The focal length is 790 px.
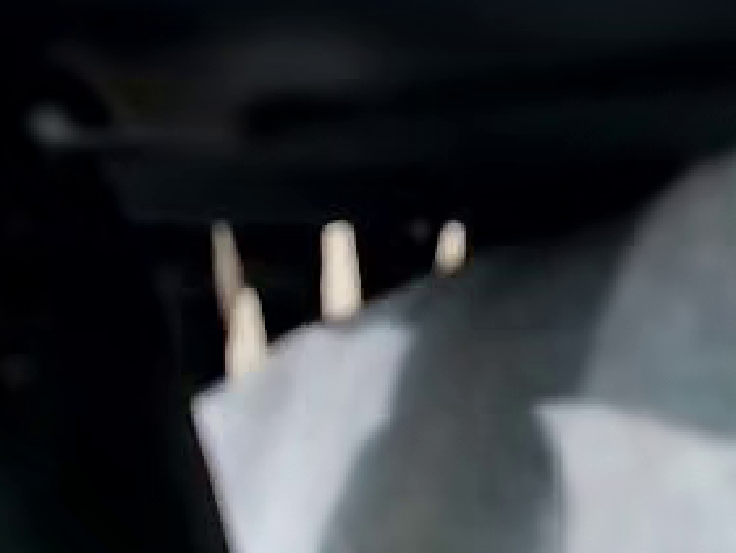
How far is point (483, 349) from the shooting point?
106 millimetres

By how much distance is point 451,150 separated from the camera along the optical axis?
3.02 inches

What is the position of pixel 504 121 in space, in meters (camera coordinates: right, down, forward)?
(0.012, -0.013, 0.073)

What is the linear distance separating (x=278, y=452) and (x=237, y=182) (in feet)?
0.215

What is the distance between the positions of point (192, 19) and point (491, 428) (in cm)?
6.5

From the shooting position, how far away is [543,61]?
64 millimetres

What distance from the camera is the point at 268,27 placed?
0.059m

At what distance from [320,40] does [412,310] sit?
0.061 m

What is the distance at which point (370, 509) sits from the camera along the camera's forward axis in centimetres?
11.2

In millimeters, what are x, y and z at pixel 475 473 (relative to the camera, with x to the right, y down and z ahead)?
(15, 27, 106)

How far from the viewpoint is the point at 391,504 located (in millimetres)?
112

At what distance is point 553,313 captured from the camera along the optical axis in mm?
101

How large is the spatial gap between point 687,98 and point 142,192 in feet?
0.163

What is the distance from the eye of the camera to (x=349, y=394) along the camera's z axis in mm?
125

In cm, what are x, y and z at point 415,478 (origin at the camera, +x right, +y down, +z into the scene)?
(0.7, 2.9, 11.2)

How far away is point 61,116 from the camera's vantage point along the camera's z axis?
0.213ft

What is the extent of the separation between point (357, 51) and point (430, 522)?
0.071 m
